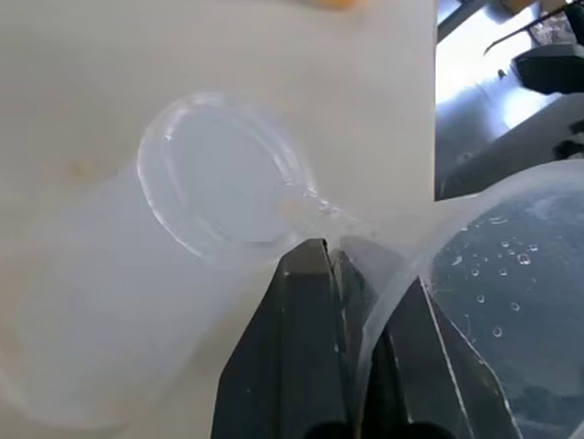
the spot at (311, 334) depth from viewpoint (cm): 6.5
the spot at (425, 335) depth (cm): 6.6
distance the spot at (311, 334) to the spot at (402, 286) (cm): 1.3
farther target (the spot at (314, 286), the spot at (365, 2)): spot at (365, 2)
distance camera to the spot at (348, 243) (cm): 8.8
Euclidean the spot at (348, 243)–the spot at (408, 364) (cm): 2.8
distance from camera to the spot at (408, 364) (cm): 6.3
